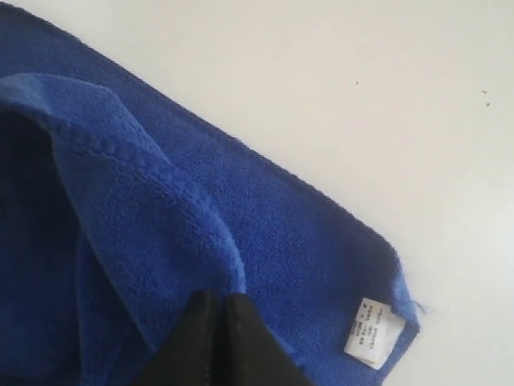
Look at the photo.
Input: Does a 2 inches opening suffice to grasp the white tag across its width? Answer yes or no.
Output: yes
Input: Determine whether the white tag or the blue towel is closer to the camera.
Output: blue towel
